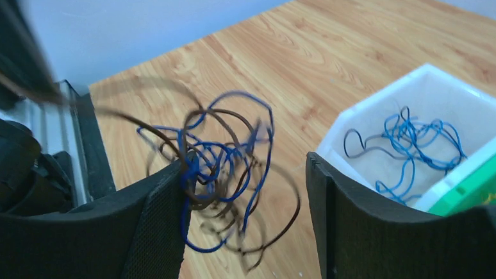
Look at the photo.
**Question:** The white bin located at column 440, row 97 sideways from the fingers: how far (mm)?
**Answer:** 218 millimeters right or so.

**Question:** How far should the end effector advance along its axis to be level with the white bin (mm)?
**Answer:** 155 millimeters ahead.

